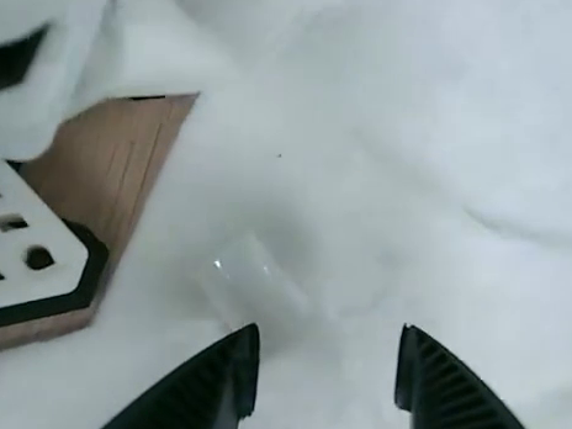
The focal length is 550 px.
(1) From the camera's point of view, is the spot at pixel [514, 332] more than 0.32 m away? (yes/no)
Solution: No.
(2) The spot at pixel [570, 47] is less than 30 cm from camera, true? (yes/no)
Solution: Yes.
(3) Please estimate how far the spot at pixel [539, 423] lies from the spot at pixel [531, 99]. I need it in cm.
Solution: ~10.5 cm
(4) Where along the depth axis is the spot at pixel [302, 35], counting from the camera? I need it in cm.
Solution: The spot at pixel [302, 35] sits about 16.2 cm away.
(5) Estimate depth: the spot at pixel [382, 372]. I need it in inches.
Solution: 6.3 in.
